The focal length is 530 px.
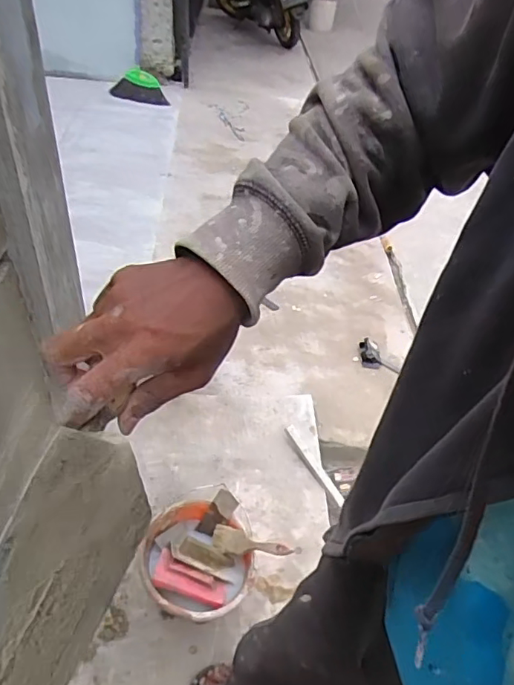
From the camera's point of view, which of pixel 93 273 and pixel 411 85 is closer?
pixel 411 85

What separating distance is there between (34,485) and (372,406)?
1427mm

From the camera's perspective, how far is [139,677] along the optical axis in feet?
3.320

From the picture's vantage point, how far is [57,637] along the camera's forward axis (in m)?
0.251

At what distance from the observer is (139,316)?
1.051ft

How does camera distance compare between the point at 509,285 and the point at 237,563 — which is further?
the point at 237,563

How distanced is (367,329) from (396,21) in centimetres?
155.9

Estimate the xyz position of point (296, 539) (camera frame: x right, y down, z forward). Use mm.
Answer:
(94, 465, 1262)

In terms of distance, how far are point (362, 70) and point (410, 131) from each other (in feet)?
0.182

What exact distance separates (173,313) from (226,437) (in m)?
1.125

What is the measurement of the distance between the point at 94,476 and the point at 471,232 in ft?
0.768

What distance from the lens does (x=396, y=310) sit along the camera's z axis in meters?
1.970

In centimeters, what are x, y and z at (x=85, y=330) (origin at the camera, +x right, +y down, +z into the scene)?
(-10.3, -0.7, 31.9)

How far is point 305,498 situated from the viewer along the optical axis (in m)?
1.325

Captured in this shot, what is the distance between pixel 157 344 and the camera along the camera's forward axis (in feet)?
1.034

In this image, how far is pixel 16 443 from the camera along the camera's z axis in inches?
35.98

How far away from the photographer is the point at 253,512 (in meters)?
1.296

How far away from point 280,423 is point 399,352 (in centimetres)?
54.4

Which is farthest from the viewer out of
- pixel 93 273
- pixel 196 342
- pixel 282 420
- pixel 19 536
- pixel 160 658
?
pixel 93 273

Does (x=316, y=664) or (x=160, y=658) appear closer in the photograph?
(x=316, y=664)

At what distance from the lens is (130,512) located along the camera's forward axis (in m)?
0.299

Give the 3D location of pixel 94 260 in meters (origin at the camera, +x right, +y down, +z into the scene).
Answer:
(-0.584, -0.295, 1.917)

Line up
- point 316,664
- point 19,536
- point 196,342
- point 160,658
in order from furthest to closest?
point 160,658
point 316,664
point 196,342
point 19,536
